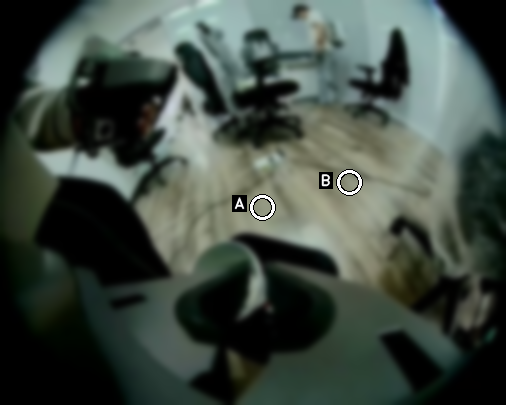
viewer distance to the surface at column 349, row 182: 21.8 inches
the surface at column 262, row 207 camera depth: 24.2 inches
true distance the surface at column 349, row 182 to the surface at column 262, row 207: 19.9 inches
